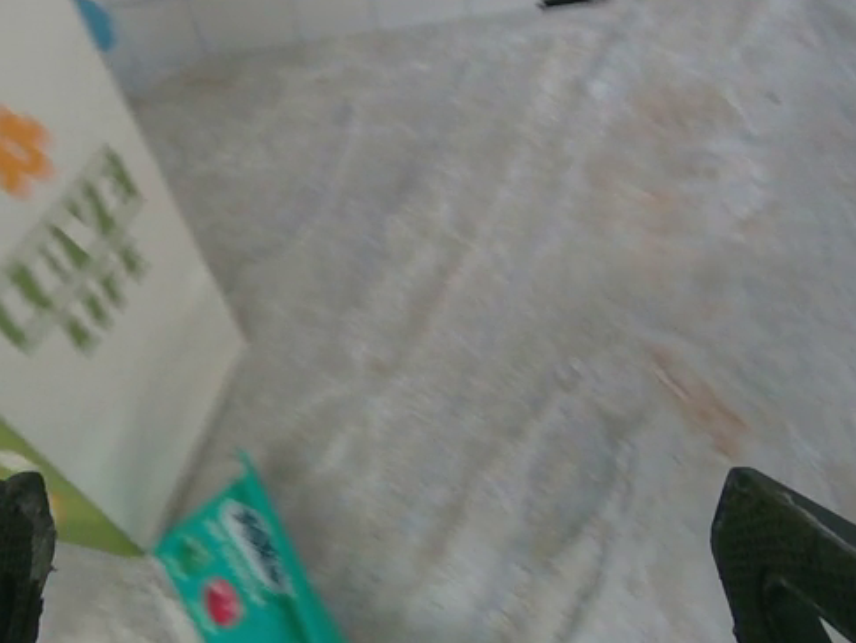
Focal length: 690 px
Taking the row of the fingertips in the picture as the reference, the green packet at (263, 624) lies below it.
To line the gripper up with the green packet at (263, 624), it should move 4.0 centimeters to the left and 14.5 centimeters down.
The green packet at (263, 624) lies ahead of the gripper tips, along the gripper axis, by 8.6 centimeters.
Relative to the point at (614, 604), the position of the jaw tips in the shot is higher.
